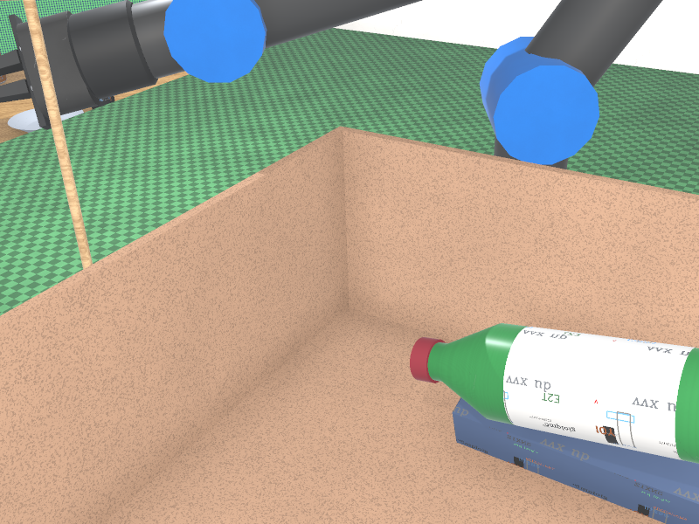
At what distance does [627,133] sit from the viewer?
3.521 feet

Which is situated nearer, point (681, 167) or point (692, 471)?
point (692, 471)

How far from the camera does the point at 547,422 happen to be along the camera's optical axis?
0.464m

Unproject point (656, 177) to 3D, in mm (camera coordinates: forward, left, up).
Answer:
(942, -368, 101)

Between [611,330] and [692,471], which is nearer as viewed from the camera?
[692,471]

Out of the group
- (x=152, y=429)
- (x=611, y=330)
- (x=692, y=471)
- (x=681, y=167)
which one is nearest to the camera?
(x=692, y=471)

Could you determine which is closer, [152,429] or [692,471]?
[692,471]

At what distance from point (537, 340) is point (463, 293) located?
0.159 m

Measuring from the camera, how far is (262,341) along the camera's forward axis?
1.969 feet

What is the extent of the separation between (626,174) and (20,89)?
679mm

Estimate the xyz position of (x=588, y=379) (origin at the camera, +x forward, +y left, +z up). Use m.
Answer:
(0.443, -0.134, -0.066)

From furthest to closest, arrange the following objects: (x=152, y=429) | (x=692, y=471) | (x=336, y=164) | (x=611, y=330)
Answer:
(x=336, y=164)
(x=611, y=330)
(x=152, y=429)
(x=692, y=471)

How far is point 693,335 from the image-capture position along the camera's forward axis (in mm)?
539

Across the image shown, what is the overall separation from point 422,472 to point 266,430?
0.386ft

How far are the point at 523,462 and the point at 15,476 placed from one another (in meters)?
0.313

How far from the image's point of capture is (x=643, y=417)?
424 mm

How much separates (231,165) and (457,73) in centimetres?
50.8

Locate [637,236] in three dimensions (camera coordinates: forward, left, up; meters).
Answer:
(0.529, -0.194, 0.017)

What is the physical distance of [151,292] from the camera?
1.581 ft

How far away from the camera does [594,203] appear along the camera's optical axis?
53.6cm

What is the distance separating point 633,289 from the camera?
0.548m

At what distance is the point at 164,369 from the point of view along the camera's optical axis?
511 mm

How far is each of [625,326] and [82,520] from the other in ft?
1.268
